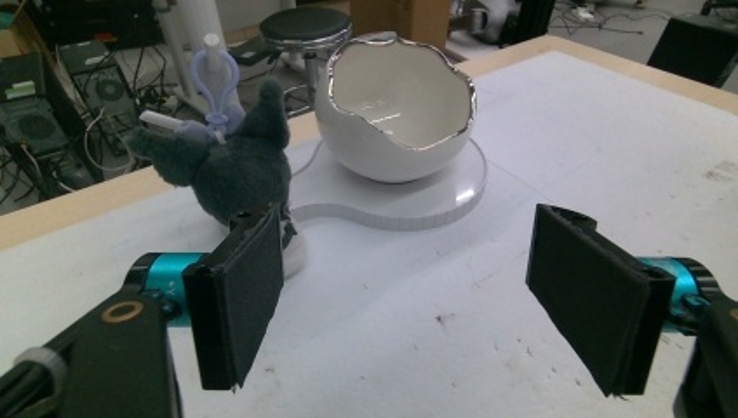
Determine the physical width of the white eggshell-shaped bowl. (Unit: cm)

Approx. 13 centimetres.

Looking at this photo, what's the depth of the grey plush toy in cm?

Approx. 22 centimetres.

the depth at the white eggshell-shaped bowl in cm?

Approx. 37 centimetres.

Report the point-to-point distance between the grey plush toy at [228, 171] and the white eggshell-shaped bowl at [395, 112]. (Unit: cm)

Approx. 19 centimetres.

